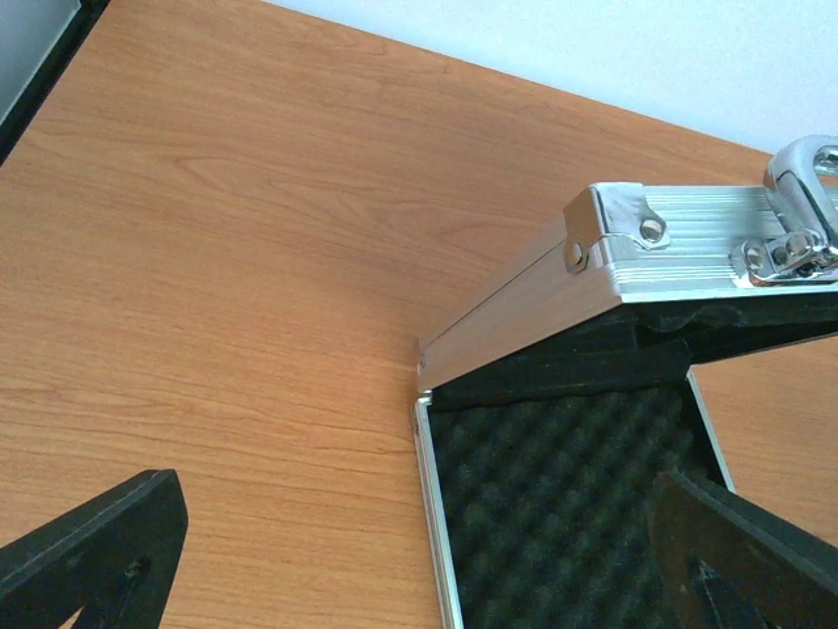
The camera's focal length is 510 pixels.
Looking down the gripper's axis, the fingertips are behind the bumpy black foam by 18.0 cm.
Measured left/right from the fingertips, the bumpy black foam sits 8.1 cm right.
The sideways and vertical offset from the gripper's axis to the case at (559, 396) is 9.6 cm right and 12.2 cm down.
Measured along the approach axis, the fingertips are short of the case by 21.9 cm.
